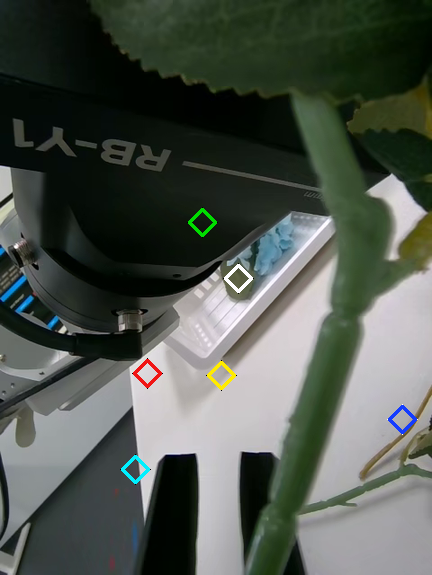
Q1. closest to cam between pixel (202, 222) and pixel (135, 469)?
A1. Pixel (202, 222)

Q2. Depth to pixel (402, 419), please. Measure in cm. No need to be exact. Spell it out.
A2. Twenty-nine centimetres

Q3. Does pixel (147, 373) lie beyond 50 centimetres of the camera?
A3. Yes

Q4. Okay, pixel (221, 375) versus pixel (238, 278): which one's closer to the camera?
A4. Pixel (221, 375)

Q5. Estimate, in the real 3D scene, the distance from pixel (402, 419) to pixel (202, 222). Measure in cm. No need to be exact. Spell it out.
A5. Twenty-nine centimetres

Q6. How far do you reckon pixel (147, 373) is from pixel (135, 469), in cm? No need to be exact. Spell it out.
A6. One hundred fifty-one centimetres

